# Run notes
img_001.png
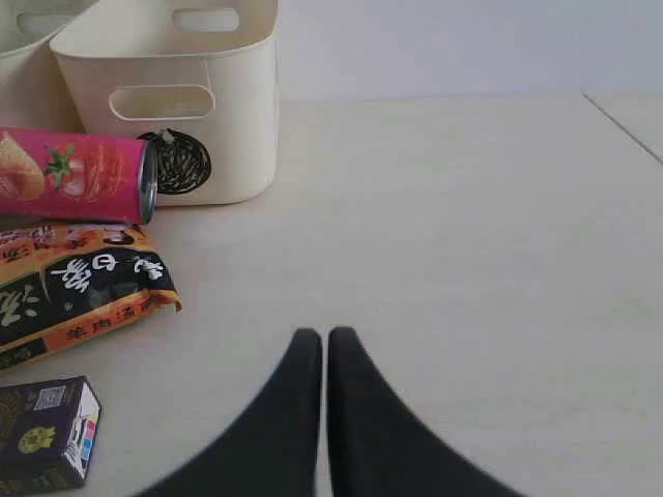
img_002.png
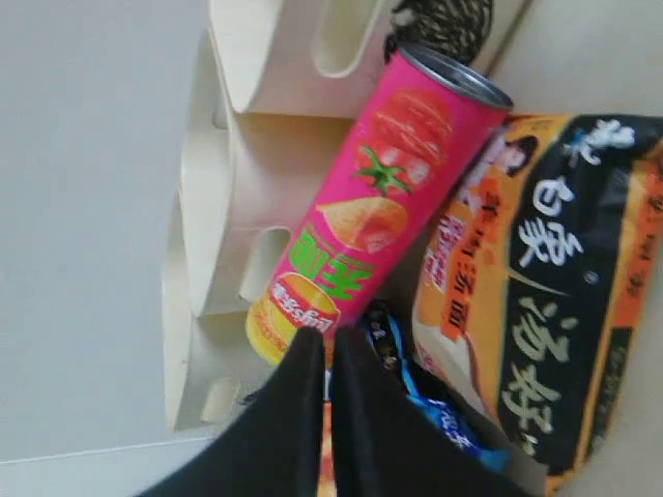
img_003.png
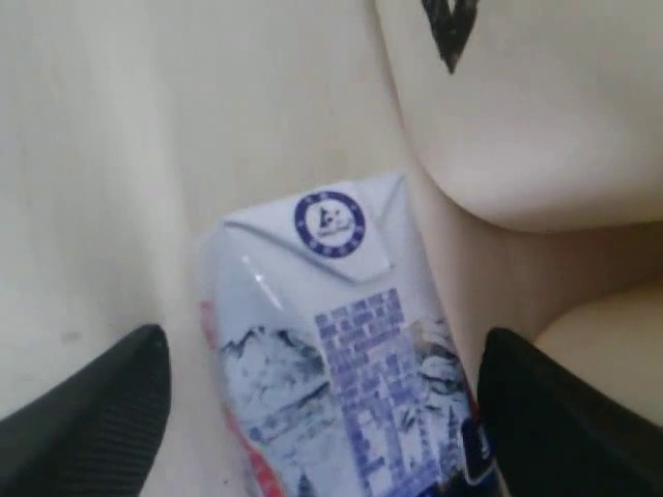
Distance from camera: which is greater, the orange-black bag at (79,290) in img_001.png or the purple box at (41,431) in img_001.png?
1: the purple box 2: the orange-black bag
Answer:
2
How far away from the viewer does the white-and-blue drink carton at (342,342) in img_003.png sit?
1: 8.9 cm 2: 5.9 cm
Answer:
1
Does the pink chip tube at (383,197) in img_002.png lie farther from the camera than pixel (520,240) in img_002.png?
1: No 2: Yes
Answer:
2
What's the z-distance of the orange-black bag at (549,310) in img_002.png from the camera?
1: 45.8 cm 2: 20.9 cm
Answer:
2
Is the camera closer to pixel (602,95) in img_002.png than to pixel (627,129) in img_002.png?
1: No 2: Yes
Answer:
1
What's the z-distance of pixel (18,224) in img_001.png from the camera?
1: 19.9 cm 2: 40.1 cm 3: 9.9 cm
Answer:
2
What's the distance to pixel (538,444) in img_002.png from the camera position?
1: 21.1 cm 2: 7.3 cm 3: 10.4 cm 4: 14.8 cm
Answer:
1
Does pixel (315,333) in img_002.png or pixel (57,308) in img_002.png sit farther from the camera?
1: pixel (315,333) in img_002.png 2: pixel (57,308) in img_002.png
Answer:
2
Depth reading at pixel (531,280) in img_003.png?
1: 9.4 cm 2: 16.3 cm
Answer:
2
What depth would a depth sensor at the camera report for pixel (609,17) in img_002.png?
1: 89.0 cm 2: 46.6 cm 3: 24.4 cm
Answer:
3
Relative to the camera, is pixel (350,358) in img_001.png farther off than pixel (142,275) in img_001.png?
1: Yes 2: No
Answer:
2
